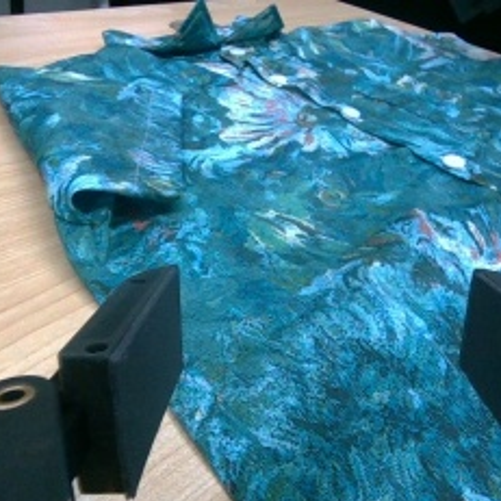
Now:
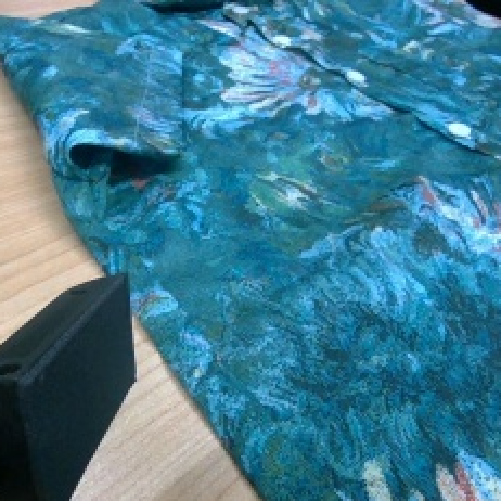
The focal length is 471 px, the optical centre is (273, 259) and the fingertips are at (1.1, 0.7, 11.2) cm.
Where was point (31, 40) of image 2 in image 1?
[35, 89]
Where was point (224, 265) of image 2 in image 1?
[224, 305]
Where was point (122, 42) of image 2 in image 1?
[123, 87]
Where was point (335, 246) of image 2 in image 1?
[333, 282]
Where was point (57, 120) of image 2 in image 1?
[60, 166]
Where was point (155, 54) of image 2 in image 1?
[155, 97]
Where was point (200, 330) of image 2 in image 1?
[201, 372]
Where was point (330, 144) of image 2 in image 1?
[327, 180]
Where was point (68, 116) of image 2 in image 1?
[70, 161]
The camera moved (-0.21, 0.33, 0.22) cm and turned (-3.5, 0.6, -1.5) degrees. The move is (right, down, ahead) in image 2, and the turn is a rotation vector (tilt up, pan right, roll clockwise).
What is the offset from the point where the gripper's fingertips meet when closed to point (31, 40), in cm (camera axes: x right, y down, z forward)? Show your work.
Same point in image 1: (35, 89)
Lens distortion: small
Corrected for the turn = (35, 89) rotated by (3.5, -0.6, 1.5) degrees = (28, 48)
Parallax in y = 48 - 40 = 8 px, too small to triangulate
Depth by eye ≈ 23.9 cm
Right of the camera ≈ -12.4 cm
Down from the camera ≈ -11.3 cm
From the fingertips = (right, down, depth) - fingertips = (-12.4, -11.3, 23.9) - (1.1, 0.7, 11.2) = (-13.5, -12.0, 12.7) cm
Between the fingers? no
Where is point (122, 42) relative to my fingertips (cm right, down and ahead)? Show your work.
Same point in image 1: (123, 87)
Lens distortion: small
Corrected for the turn = (123, 87) rotated by (3.5, -0.6, 1.5) degrees = (119, 49)
Parallax in y = 49 - 42 = 7 px, too small to triangulate
Depth by eye ≈ 27.0 cm
Right of the camera ≈ -8.7 cm
Down from the camera ≈ -12.6 cm
From the fingertips = (right, down, depth) - fingertips = (-8.7, -12.6, 27.0) - (1.1, 0.7, 11.2) = (-9.8, -13.3, 15.8) cm
Between the fingers? no
